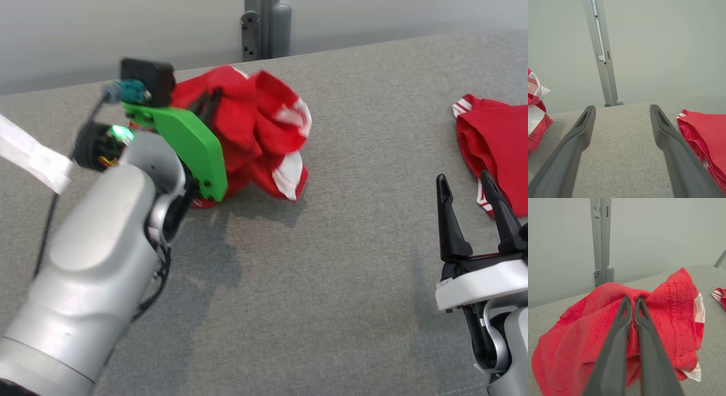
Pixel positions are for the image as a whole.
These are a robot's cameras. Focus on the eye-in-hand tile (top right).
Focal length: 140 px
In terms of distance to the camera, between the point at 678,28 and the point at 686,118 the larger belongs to the point at 678,28.
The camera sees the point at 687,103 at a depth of 41.9 centimeters.
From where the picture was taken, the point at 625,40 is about 62.7 centimeters away.
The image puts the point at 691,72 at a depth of 70.3 centimeters.
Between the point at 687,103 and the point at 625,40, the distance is 40.1 centimeters.
